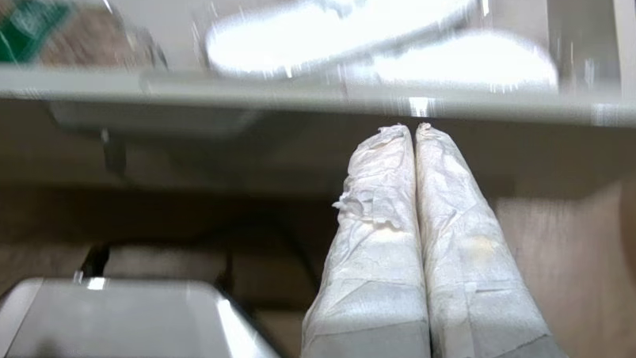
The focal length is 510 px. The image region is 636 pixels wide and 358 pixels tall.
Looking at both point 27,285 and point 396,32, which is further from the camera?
point 27,285

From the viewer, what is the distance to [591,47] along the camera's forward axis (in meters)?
0.370

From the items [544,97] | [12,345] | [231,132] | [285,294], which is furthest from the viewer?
[285,294]

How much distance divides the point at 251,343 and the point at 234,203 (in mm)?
347

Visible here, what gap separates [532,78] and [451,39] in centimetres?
8.9

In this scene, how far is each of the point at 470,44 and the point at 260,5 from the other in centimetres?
21.1

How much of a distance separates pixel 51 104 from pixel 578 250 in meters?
0.756

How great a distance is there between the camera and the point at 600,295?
29.91 inches

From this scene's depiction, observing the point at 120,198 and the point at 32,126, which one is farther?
the point at 120,198

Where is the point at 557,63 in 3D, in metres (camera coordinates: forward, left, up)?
(0.455, -0.226, 0.108)

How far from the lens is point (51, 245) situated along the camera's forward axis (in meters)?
0.922

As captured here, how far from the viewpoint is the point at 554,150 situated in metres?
0.329

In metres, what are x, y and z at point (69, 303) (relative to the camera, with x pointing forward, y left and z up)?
(0.632, 0.290, -0.148)

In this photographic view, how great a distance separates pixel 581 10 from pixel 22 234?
3.063 ft

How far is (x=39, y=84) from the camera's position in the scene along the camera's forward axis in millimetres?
316

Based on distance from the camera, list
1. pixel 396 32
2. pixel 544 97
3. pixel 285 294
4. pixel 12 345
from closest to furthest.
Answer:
pixel 544 97 < pixel 396 32 < pixel 12 345 < pixel 285 294

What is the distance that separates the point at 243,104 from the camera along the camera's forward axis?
30.3 centimetres

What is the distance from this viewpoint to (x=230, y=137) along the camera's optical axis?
36.2 centimetres

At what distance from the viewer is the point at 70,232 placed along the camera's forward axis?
924 millimetres

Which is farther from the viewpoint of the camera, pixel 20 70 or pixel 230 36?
pixel 230 36

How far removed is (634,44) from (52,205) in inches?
36.48

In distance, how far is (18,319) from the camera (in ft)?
2.095

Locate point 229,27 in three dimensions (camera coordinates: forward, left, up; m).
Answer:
(0.497, 0.083, 0.145)
